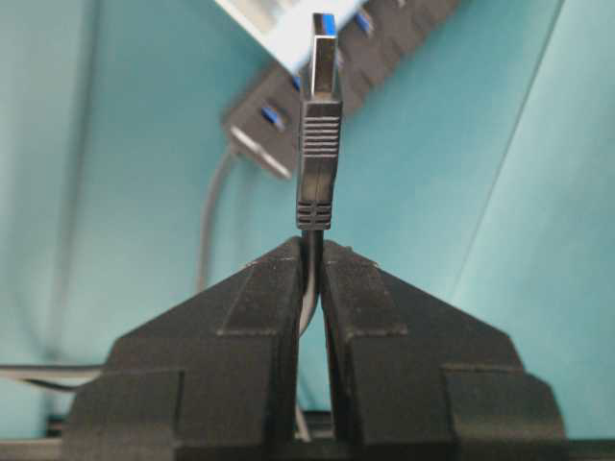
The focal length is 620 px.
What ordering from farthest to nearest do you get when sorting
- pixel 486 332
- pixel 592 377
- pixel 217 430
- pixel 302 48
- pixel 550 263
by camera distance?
pixel 592 377 → pixel 550 263 → pixel 302 48 → pixel 486 332 → pixel 217 430

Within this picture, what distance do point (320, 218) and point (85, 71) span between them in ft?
0.630

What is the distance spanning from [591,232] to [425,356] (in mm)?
397

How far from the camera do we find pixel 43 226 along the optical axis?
1.075ft

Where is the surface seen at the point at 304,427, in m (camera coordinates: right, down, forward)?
(0.000, 0.138, 0.459)

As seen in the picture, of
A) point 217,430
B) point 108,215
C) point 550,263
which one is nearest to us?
point 217,430

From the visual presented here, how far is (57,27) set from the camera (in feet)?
0.909

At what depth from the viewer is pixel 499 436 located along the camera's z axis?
68 millimetres

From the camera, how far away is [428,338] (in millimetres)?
85

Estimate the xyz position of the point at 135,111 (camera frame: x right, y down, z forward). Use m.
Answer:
(-0.083, -0.063, 0.307)

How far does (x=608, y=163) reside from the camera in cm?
40.0

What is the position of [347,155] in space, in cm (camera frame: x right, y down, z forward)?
(2.4, -4.7, 34.9)

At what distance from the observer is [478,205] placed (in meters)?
0.393

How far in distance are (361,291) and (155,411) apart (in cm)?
4.8

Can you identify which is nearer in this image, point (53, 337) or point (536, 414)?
point (536, 414)

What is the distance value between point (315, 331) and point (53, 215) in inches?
7.22

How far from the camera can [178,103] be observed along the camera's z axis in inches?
12.17

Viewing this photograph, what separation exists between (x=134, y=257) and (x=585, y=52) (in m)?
0.278

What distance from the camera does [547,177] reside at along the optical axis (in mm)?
393

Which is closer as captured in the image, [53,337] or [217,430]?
[217,430]

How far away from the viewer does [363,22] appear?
29.4 cm

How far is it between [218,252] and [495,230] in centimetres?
18.1
